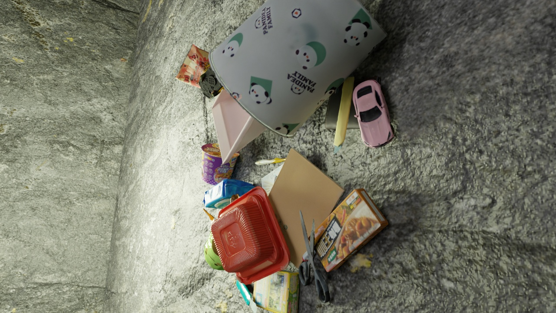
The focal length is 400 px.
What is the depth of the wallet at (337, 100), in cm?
75.9
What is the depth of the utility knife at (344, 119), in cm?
74.3
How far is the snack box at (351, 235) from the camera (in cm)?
69.6
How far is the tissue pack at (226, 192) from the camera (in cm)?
106.3
